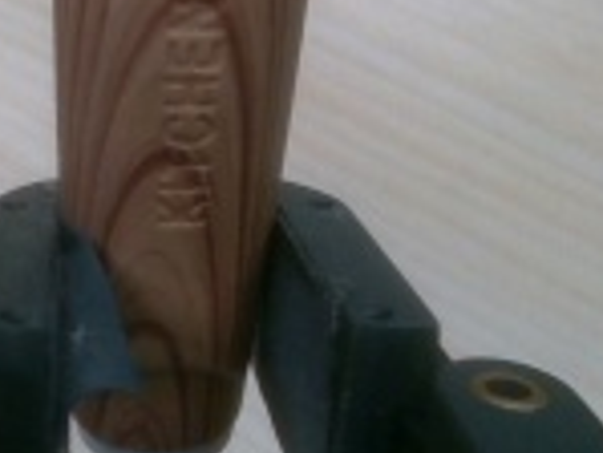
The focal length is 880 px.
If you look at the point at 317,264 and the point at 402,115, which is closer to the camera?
the point at 317,264

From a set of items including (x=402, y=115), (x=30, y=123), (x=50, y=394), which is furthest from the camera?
(x=402, y=115)

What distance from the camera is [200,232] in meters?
0.090

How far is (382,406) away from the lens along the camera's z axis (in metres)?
0.081

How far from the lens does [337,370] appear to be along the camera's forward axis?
80 millimetres

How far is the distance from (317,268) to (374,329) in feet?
0.034

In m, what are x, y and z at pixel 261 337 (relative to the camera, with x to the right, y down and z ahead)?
(-0.005, 0.013, 0.104)

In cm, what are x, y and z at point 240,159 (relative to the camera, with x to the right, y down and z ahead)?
(-0.6, -0.7, 8.9)

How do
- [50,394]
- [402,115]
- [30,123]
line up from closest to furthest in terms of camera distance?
[50,394] < [30,123] < [402,115]

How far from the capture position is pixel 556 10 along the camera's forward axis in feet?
1.122

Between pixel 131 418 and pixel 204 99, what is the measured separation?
0.039 metres

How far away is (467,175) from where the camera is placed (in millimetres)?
307

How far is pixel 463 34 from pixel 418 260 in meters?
0.090

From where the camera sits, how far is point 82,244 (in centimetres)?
9.1

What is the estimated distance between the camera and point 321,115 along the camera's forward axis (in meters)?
0.307

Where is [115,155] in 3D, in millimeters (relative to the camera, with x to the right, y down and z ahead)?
(-18, -7, 86)

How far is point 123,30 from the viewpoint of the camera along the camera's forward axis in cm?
8.0

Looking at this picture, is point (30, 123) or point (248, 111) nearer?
point (248, 111)

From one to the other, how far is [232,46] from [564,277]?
23.4 cm

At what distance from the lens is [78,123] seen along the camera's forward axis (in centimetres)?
8.6

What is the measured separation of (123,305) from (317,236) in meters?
0.021
